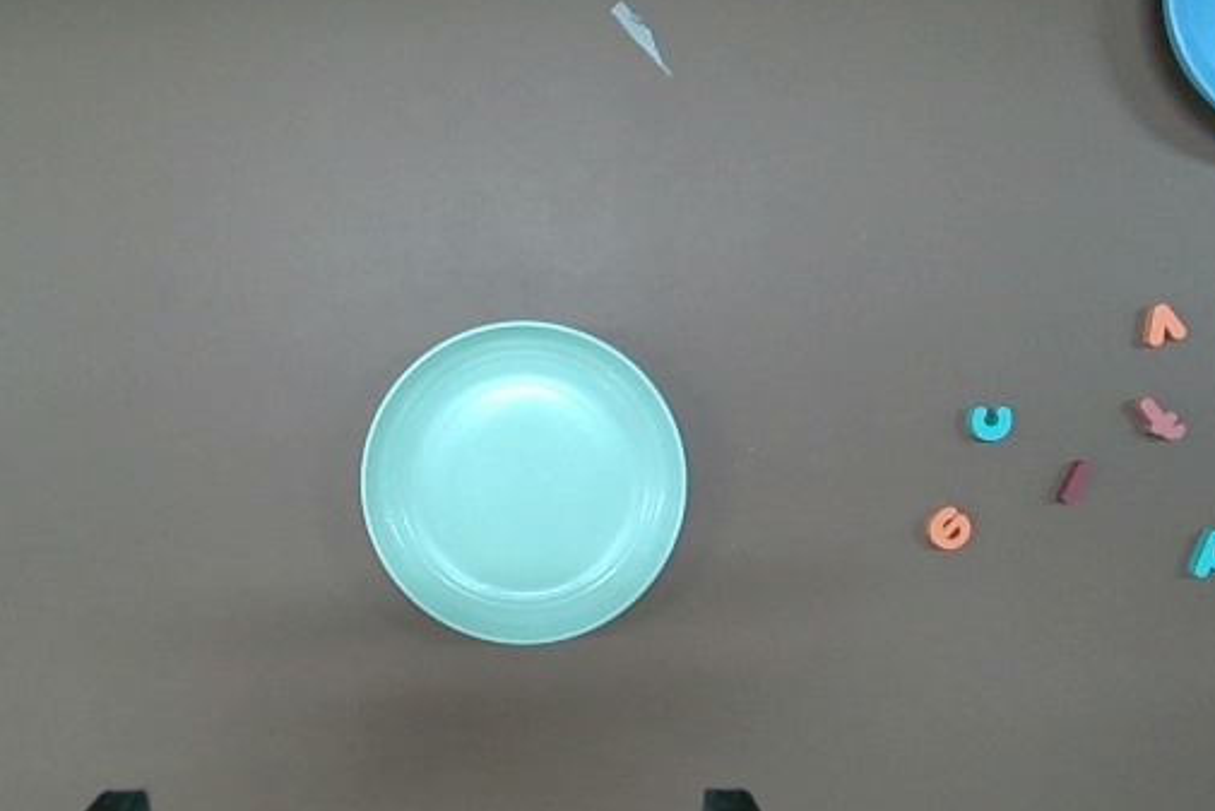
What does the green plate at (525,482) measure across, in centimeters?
It's about 19.7 cm across.
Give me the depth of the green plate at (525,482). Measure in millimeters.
The green plate at (525,482) sits about 582 mm away.
